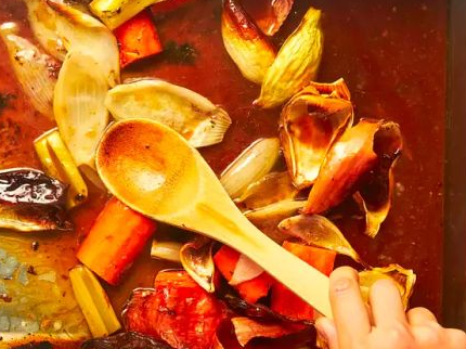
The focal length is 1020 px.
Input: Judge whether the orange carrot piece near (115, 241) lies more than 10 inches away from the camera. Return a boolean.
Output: True
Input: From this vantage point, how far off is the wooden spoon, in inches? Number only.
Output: 25.9
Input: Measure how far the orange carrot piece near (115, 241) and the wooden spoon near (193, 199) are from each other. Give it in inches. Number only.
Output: 2.3
